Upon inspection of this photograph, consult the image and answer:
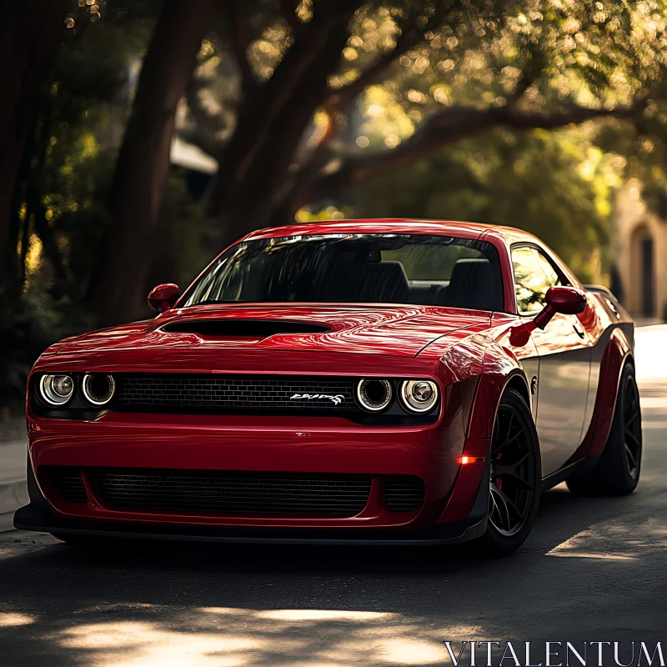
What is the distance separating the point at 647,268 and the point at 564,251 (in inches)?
859

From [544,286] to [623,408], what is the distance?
1076 millimetres

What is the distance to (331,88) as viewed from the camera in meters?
26.7

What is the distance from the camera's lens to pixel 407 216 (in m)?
43.9

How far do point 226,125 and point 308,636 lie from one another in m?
25.9

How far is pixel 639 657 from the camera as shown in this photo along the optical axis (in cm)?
507

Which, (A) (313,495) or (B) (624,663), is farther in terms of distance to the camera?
(A) (313,495)

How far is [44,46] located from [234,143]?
317 inches

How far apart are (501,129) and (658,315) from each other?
2721 centimetres

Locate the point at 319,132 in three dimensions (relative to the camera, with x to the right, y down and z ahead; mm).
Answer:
(-292, -4268, 32469)

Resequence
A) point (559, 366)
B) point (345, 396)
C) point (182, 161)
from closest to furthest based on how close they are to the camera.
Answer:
point (345, 396)
point (559, 366)
point (182, 161)

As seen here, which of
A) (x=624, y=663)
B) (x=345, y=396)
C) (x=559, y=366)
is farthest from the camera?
(x=559, y=366)

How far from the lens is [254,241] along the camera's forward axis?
849 centimetres

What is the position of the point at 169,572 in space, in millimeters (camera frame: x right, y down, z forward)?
(-714, 1042, 6680)

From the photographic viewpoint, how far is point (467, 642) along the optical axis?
5301 mm

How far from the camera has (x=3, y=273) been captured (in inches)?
572

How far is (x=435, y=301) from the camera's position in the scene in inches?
300

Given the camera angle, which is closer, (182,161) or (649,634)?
(649,634)

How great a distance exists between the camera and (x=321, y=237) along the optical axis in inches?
323

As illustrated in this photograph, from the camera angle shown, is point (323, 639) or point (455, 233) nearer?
point (323, 639)

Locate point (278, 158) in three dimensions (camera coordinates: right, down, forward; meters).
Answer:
(-0.78, -2.50, 21.89)

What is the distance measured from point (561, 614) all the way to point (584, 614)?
84 mm

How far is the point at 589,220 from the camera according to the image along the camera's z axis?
4297 centimetres
